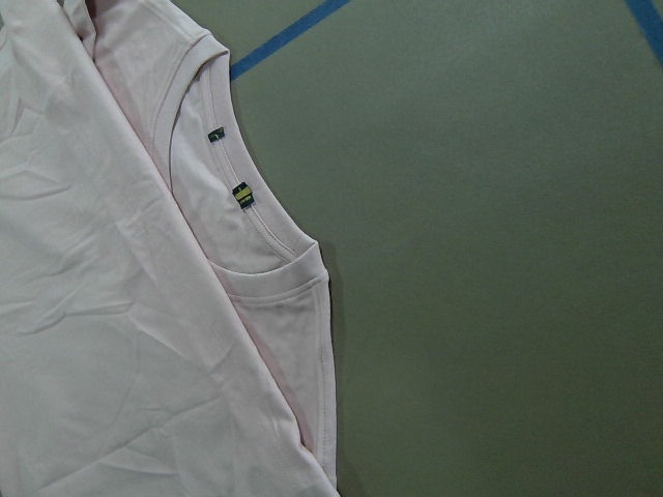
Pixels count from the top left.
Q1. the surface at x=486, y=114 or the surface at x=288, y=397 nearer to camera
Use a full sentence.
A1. Measured from the camera, the closer of the surface at x=486, y=114 and the surface at x=288, y=397 is the surface at x=486, y=114.

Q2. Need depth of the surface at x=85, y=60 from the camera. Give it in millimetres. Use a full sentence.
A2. In camera coordinates, the surface at x=85, y=60 has a depth of 389mm.

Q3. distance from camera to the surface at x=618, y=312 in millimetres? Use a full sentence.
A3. The range from the camera to the surface at x=618, y=312 is 245mm.

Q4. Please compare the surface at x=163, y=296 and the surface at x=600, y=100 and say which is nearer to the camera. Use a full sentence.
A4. Comparing the surface at x=163, y=296 with the surface at x=600, y=100, the nearer to the camera is the surface at x=600, y=100.

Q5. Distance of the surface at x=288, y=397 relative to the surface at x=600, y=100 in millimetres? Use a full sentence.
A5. Measured point to point, the surface at x=600, y=100 and the surface at x=288, y=397 are 252mm apart.

